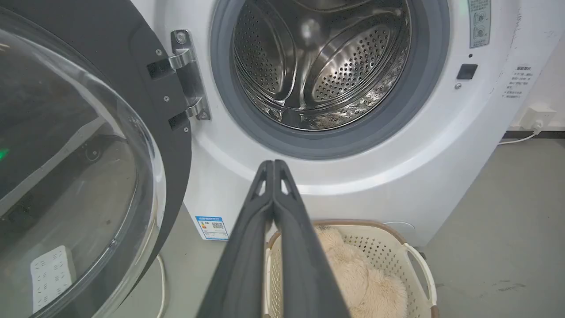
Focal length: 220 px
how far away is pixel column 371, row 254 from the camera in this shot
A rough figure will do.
About 54 cm
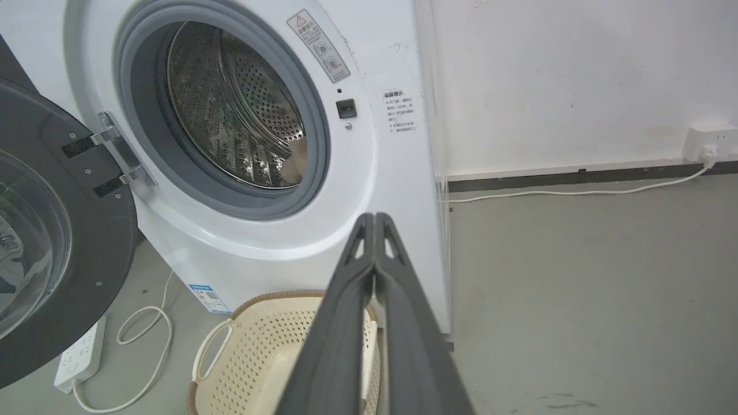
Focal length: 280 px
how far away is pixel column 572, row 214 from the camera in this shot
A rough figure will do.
About 77 cm
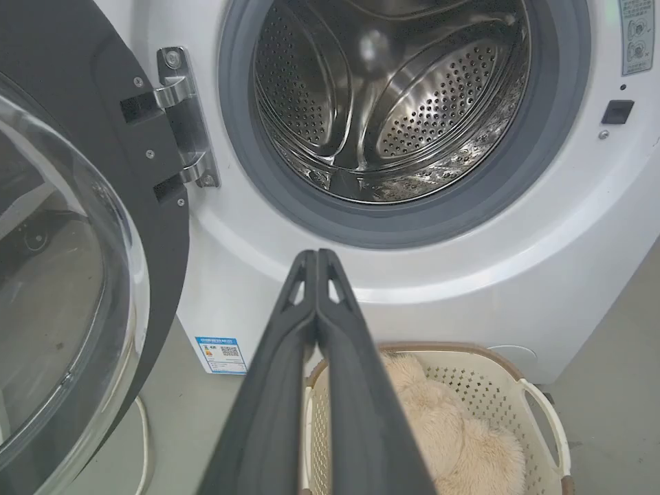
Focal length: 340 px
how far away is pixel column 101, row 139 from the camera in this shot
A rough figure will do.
About 24 cm
